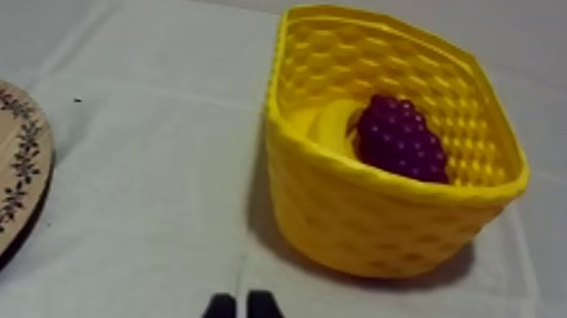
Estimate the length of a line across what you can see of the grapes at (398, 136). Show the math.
Real size ~ 7.5 cm
Edges: (356, 125), (442, 148)
Apparent size = sqrt((442 - 356)**2 + (148 - 125)**2) = 89 px
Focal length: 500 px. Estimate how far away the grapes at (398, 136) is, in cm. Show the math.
Depth = focal length * real size / apparent size = 500 * 7.5 / 89 = 42.1 cm
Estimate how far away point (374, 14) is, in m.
0.414
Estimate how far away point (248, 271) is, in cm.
33.4
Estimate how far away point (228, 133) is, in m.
0.435
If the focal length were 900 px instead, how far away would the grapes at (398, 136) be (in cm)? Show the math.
Depth = focal length * real size / apparent size = 900 * 7.5 / 89 = 75.8 cm
